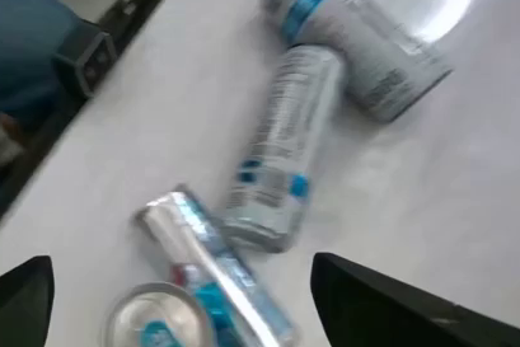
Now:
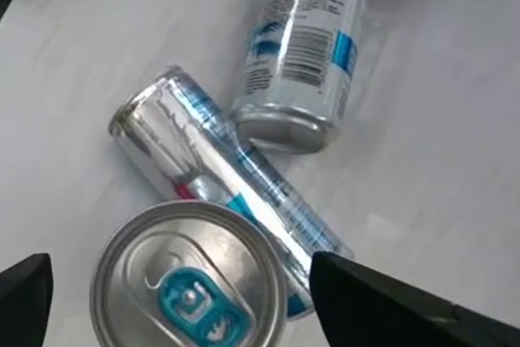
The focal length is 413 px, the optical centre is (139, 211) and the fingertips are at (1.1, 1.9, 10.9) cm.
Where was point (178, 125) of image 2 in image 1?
[178, 226]
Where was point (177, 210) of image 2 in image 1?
[157, 288]
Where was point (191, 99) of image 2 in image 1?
[191, 208]
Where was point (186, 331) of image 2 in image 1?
out of view
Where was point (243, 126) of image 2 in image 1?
[225, 230]
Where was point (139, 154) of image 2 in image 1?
[150, 241]
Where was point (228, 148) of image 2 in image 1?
[213, 245]
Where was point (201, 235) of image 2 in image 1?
[169, 305]
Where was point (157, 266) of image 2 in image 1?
[142, 318]
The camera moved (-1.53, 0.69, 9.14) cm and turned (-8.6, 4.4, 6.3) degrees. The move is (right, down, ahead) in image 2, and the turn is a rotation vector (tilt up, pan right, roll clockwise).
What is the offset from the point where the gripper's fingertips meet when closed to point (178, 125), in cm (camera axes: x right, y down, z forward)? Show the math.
In image 1: (178, 226)
Lens distortion: small
Corrected for the turn = (178, 226) rotated by (8.6, -4.4, -6.3) degrees = (144, 161)
Disparity in y = 161 − 125 = 36 px
Pixels from centre = 161 − 211 = -50 px
Depth = (focal length × move down − pixels from centre × move ahead) / disparity = (413 × 0.69 − (-50) × 9.14) / 36 = (284.97 − (-457)) / 36 = 741.97 / 36 = 20.6 cm
Right of the camera = (x − centre x) × depth / focal length = (178 − 139) × 20.6 / 413 = 1.9 cm
Down from the camera = (y − centre y) × depth / focal length = (125 − 211) × 20.6 / 413 = -4.3 cm
Offset = (right, down, depth) − fingertips = (1.9, -4.3, 20.6) − (1.1, 1.9, 10.9) = (0.8, -6.2, 9.7) cm
If I closed now, would that point be between the fingertips? no
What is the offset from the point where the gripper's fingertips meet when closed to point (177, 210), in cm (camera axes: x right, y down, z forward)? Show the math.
In image 1: (157, 288)
Lens distortion: small
Corrected for the turn = (157, 288) rotated by (8.6, -4.4, -6.3) degrees = (130, 225)
Disparity in x = 130 − 177 = -47 px
Pixels from centre = 130 − 139 = -9 px
Depth = (focal length × move right − pixels from centre × move ahead) / disparity = (413 × (-1.53) − (-9) × 9.14) / (-47) = (-631.89 − (-82.26)) / (-47) = -549.63 / (-47) = 11.7 cm
Right of the camera = (x − centre x) × depth / focal length = (177 − 139) × 11.7 / 413 = 1.1 cm
Down from the camera = (y − centre y) × depth / focal length = (210 − 211) × 11.7 / 413 = 0.0 cm
Offset = (right, down, depth) − fingertips = (1.1, 0.0, 11.7) − (1.1, 1.9, 10.9) = (0.0, -1.9, 0.8) cm
If I closed now, would that point be between the fingertips? maybe
